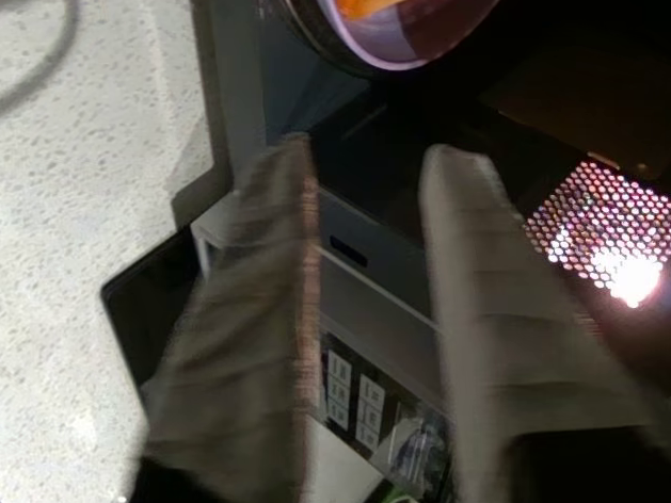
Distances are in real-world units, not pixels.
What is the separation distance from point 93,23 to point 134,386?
9.67 inches

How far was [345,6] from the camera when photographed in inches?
10.31

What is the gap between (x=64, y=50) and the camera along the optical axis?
0.277 m

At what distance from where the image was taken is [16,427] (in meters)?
0.381

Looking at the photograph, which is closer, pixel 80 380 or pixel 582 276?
pixel 582 276

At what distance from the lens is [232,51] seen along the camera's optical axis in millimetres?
299

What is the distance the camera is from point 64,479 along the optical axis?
445mm

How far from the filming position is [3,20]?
249 millimetres

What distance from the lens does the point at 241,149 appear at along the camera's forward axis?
1.115 ft

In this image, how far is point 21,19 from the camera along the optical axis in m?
0.254

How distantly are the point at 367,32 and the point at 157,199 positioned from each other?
15.4cm

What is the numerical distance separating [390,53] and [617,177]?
121 millimetres

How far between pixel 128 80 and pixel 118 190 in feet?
0.199

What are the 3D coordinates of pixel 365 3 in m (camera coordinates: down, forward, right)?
(-0.101, 0.278, 0.012)

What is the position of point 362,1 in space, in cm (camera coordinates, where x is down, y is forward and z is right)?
(-10.1, 27.6, 1.0)

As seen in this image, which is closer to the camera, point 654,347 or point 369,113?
point 654,347

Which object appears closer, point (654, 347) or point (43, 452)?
point (654, 347)

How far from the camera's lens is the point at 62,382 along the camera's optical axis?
0.391 metres

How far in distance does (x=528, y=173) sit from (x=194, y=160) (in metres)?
0.175

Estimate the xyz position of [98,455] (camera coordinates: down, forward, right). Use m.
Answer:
(0.134, 0.461, -0.157)

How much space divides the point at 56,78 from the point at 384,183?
14.9cm
